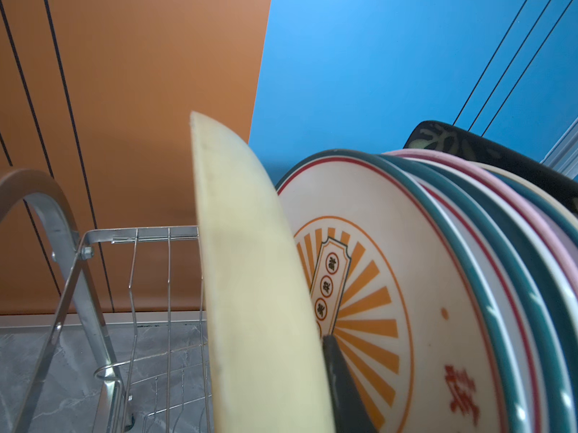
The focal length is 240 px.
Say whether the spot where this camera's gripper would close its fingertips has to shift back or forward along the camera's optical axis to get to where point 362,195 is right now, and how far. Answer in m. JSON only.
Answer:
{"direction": "forward", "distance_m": 0.020}

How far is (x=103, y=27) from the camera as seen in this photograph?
0.256 metres

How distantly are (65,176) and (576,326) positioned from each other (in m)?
0.480

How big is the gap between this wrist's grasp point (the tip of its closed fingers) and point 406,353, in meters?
0.044

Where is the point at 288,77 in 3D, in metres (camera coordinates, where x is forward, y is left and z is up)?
(0.308, 0.001, 0.168)

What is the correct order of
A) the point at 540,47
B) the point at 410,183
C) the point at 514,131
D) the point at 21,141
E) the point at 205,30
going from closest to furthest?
the point at 410,183 → the point at 205,30 → the point at 21,141 → the point at 540,47 → the point at 514,131

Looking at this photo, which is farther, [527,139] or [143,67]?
[527,139]

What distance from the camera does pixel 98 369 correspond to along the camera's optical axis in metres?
0.263

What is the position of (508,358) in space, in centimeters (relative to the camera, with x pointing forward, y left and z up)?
(6.1, -5.8, -3.5)

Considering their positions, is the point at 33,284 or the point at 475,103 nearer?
the point at 475,103

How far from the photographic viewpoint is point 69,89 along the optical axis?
11.15 inches

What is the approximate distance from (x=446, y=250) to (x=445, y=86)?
0.382 m

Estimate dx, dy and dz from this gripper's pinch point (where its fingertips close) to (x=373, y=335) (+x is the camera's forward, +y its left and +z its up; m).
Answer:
(0.021, -0.036, -0.006)

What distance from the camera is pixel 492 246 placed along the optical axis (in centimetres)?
8.3

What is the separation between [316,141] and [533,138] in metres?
0.424

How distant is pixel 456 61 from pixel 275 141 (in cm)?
28.0

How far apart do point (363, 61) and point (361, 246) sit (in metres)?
0.285

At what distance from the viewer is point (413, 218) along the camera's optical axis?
0.286 ft

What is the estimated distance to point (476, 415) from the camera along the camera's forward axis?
0.222ft

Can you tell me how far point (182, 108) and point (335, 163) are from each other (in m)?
0.259

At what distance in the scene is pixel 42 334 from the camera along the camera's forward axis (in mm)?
431

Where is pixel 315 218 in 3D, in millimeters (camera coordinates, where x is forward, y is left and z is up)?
(158, -18, -1)

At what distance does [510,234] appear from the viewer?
0.092 m

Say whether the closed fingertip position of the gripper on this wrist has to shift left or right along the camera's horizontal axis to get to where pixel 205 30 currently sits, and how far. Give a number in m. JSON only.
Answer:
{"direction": "left", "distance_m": 0.096}

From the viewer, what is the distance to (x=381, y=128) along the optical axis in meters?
0.370

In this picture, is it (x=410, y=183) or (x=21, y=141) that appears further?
(x=21, y=141)

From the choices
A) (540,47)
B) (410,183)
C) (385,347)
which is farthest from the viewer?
(540,47)
